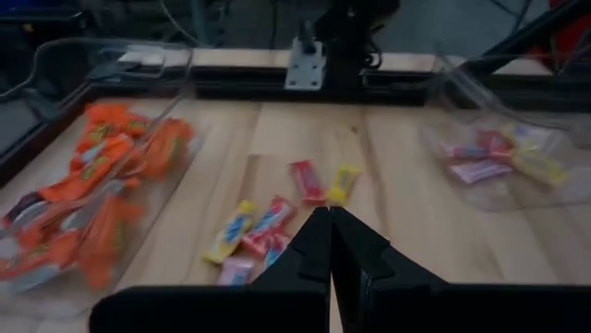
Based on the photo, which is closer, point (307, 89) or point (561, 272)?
point (561, 272)

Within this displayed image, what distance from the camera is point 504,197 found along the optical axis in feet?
0.97

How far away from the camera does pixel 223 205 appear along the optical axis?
29.0cm

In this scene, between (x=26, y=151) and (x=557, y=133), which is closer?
(x=26, y=151)

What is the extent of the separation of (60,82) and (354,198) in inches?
15.77

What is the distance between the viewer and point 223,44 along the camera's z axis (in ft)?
8.25

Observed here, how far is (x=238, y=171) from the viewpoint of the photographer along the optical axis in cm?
32.5

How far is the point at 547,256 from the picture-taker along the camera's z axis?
0.822ft

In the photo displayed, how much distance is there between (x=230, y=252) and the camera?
0.802ft

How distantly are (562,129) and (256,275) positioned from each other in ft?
1.38

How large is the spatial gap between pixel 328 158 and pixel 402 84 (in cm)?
17.7

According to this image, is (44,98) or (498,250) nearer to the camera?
(498,250)

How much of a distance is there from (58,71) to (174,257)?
1.012ft

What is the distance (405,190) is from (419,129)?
11.3cm

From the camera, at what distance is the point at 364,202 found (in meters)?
0.29

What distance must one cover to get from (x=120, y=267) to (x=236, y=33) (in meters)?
2.79

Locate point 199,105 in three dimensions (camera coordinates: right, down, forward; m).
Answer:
(-0.139, -0.089, 0.421)

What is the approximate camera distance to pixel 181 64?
47.2cm

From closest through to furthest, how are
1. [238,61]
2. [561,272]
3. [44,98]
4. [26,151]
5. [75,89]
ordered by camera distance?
[561,272], [26,151], [44,98], [75,89], [238,61]

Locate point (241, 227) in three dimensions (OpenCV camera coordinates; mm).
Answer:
(-48, 49, 255)

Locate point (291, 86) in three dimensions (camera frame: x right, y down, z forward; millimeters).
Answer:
(-9, -115, 417)

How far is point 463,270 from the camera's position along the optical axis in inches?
9.51

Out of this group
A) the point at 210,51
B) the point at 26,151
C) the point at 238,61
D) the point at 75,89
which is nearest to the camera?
the point at 26,151
